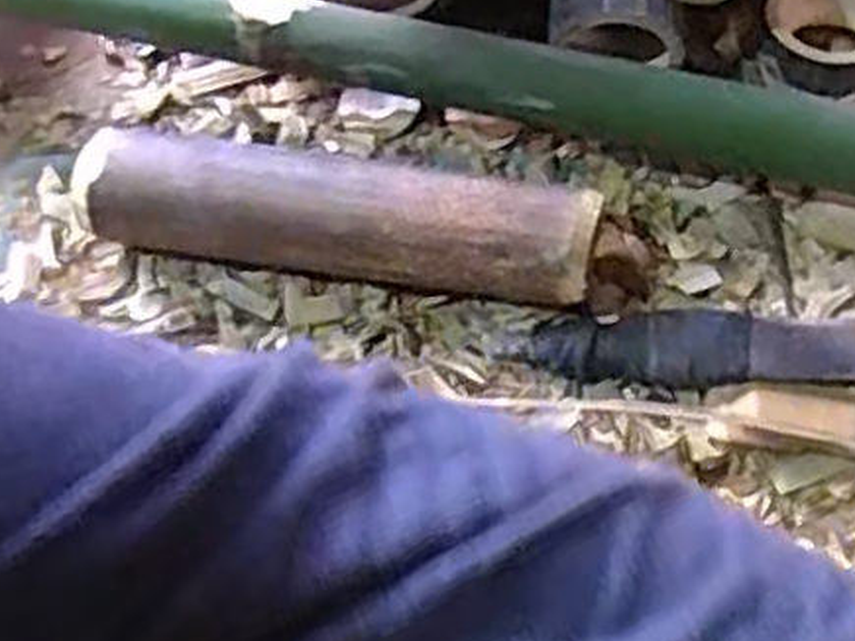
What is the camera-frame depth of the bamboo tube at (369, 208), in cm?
59.3
